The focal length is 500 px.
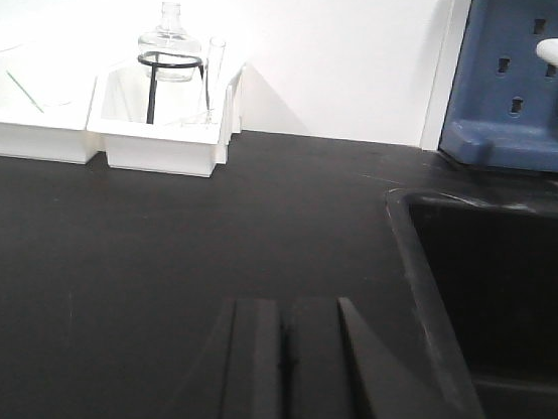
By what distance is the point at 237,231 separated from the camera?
1.679 feet

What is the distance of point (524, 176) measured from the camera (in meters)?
0.717

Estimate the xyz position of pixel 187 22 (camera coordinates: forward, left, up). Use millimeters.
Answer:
(763, 139, 286)

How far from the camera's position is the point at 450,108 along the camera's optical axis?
76.9 cm

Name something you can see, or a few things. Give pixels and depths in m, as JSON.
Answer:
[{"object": "black sink", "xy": [528, 279], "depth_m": 0.651}, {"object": "test tube", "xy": [213, 74], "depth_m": 0.682}]

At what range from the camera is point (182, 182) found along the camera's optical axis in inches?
23.95

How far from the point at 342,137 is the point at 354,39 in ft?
0.510

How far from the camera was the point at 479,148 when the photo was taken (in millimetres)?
697

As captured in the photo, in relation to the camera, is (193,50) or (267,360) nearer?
(267,360)

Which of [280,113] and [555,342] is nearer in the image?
[555,342]

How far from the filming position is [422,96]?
0.789m

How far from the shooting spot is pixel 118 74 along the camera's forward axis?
64.6cm

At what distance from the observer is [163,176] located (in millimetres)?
619

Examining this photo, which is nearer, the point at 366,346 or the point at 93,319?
the point at 366,346

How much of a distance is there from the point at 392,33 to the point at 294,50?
5.89 inches

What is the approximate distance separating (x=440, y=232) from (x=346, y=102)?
28.2 centimetres

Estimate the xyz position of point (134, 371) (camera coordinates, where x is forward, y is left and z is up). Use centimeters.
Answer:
(33.0, 9.4, -10.6)

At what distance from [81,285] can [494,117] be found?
63.9 cm
